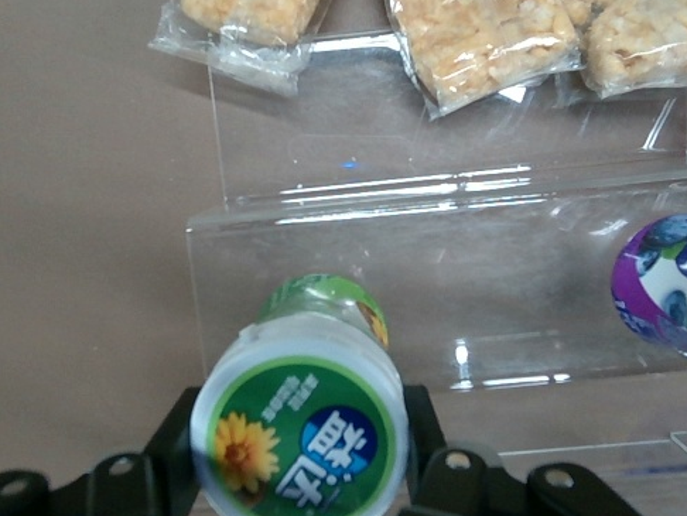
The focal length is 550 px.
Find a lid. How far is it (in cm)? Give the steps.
Position in the image: (298, 420)
Endpoints: (193, 447), (405, 416)
Size in the image = √((405 - 193)² + (447 - 416)²) = 214 px
Actual size ≈ 5.0 cm
Distance from the camera = focal length × actual size / size in the image = 550 × 5.0 / 214 = 12.9 cm
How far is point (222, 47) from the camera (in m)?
0.246
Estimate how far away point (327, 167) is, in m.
0.294
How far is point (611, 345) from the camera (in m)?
0.226
